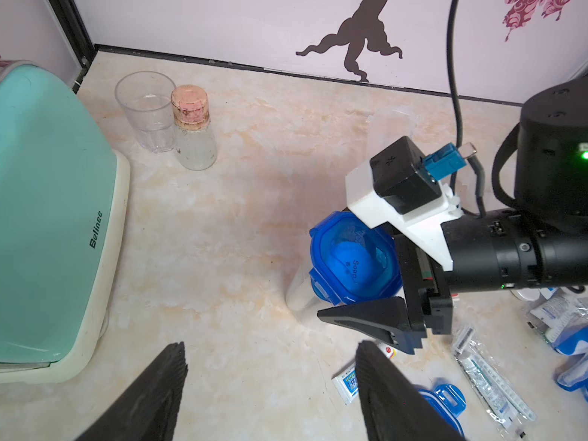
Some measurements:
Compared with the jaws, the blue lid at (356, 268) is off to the right.
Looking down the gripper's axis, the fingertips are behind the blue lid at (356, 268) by 11 centimetres.
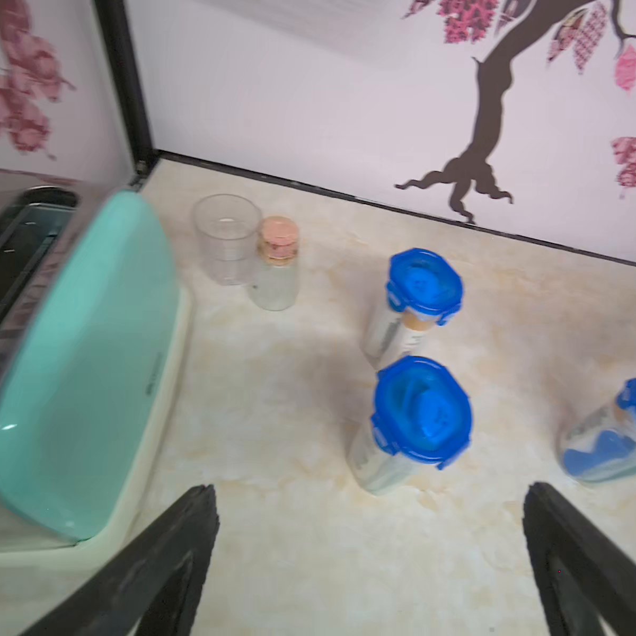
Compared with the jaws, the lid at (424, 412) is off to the right.
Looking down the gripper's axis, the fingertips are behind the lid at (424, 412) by 16 centimetres.
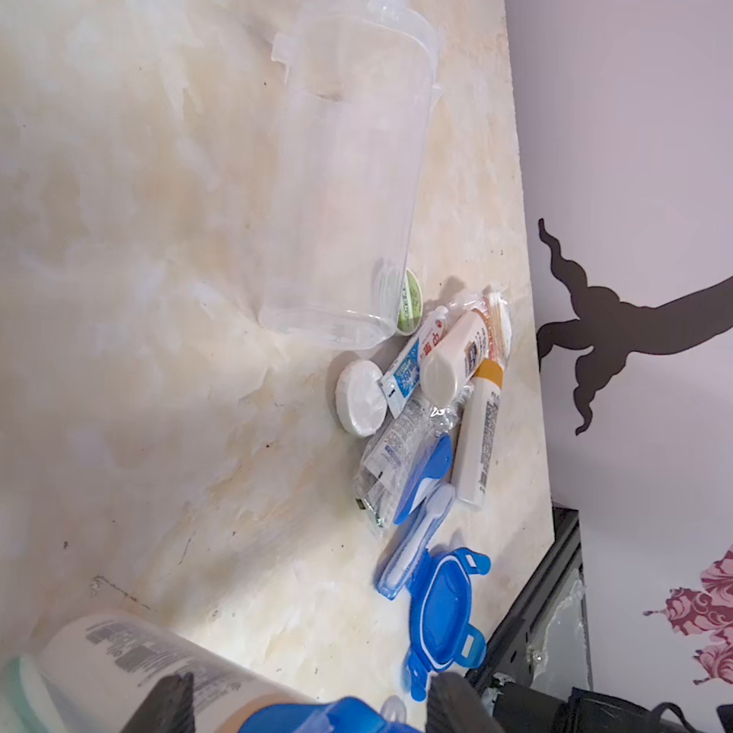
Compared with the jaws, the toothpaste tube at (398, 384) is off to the right.
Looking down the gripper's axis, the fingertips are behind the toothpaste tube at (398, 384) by 26 centimetres.
